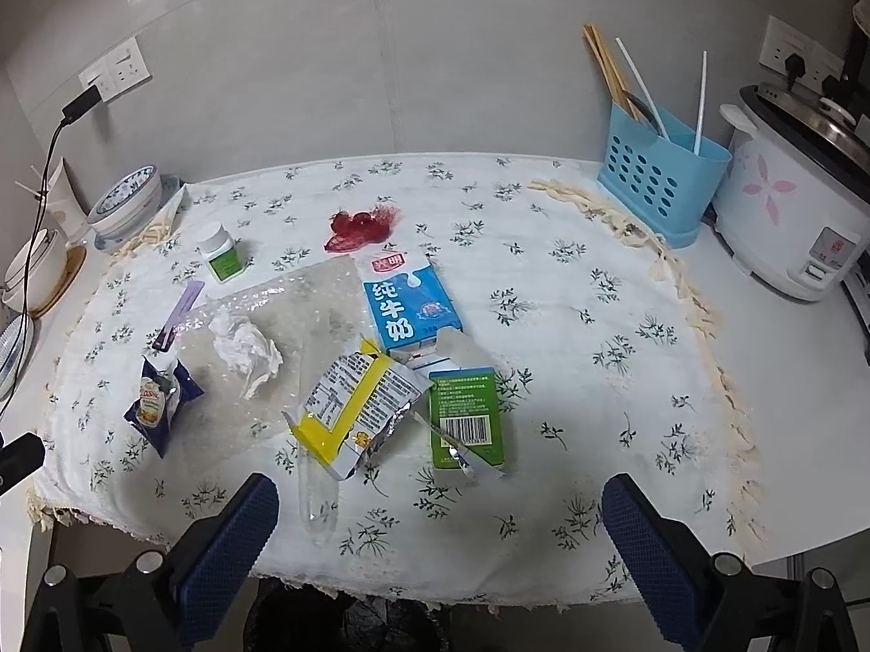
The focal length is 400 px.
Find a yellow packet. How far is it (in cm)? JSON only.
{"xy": [356, 409], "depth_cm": 26.9}
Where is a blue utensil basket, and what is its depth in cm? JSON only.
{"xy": [659, 161], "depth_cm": 35.4}
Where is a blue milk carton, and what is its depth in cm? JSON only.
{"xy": [411, 309], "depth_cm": 32.6}
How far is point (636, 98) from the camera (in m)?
0.307
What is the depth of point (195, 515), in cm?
27.6
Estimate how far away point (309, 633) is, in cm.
51.6
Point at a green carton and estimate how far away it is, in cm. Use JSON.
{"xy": [466, 416], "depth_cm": 26.8}
